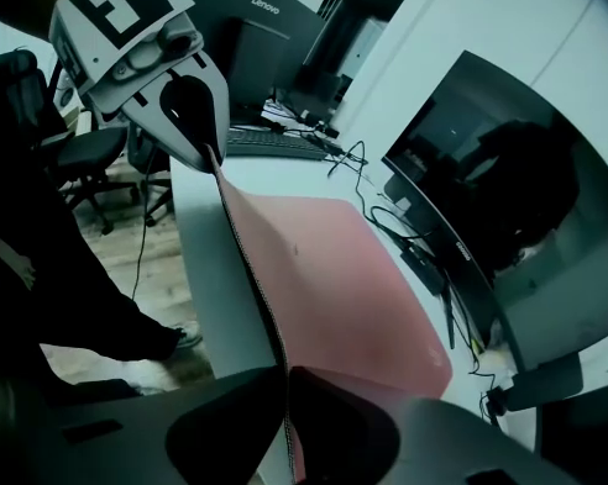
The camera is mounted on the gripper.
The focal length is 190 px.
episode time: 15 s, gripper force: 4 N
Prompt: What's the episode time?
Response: 15 s

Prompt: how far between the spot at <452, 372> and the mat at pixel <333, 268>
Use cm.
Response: 32.5 centimeters

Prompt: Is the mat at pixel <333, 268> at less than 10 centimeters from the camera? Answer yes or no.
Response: No

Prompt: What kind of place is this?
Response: An office with desks

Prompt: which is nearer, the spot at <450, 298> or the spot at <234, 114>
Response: Pretty sure it's the spot at <450, 298>.

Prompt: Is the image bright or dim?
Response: Fairly dim

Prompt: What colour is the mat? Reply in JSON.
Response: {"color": "pink"}

